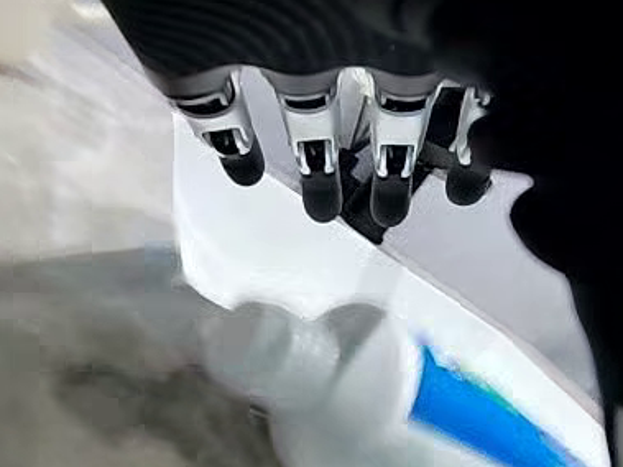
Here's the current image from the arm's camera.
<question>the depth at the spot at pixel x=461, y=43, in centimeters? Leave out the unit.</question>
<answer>6.2</answer>
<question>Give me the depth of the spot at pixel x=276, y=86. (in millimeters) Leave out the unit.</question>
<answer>131</answer>
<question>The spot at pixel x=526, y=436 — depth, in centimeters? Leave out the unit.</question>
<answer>17.9</answer>
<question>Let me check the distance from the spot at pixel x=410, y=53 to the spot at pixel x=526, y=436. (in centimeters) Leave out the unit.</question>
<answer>15.3</answer>
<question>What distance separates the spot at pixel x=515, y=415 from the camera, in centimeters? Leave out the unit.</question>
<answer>17.9</answer>
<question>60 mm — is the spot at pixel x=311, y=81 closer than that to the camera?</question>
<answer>No.</answer>
